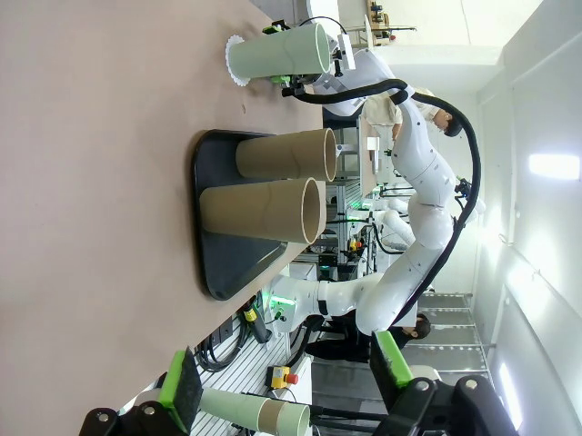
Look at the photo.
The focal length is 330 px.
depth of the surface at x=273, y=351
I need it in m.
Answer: 1.081 m
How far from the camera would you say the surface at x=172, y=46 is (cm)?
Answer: 36.7 cm
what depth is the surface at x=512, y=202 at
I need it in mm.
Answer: 3745 mm
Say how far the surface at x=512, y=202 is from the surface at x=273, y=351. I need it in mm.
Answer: 4173 mm
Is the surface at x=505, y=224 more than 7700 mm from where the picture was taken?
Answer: no
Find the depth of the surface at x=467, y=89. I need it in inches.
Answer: 166.1 in
